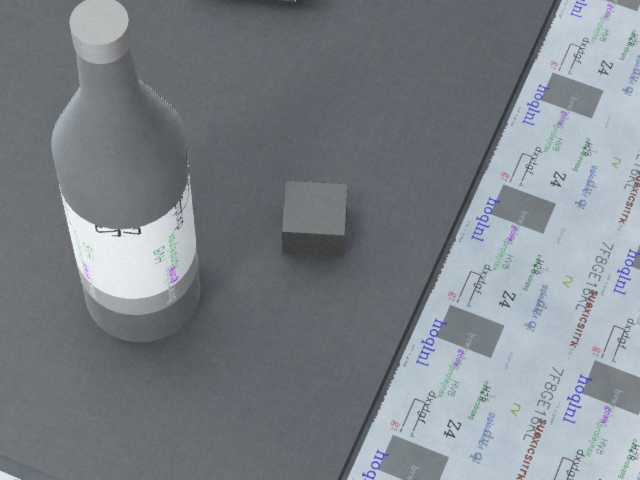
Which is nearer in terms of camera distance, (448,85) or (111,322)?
(111,322)

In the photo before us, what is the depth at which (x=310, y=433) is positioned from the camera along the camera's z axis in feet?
3.70

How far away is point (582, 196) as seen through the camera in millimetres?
2064

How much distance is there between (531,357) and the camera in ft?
6.44

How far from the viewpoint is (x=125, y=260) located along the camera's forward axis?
3.473 ft

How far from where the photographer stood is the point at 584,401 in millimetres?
1939

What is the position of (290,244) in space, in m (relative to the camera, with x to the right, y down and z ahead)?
(-0.019, 0.003, 1.178)

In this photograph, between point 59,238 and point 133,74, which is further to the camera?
point 59,238

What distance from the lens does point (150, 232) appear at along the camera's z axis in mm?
1036

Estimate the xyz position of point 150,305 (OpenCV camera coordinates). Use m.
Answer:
(-0.106, 0.041, 1.114)

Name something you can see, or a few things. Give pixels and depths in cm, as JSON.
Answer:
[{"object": "bottle", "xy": [125, 186], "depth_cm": 99.0}]

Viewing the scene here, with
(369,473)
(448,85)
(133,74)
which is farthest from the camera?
(369,473)

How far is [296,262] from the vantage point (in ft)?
3.89

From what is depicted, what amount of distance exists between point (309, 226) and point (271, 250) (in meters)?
0.04

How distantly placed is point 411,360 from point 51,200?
82.0 centimetres

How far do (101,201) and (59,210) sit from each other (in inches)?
8.32

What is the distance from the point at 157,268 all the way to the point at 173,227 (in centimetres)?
3.8

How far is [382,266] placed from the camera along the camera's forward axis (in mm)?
1186
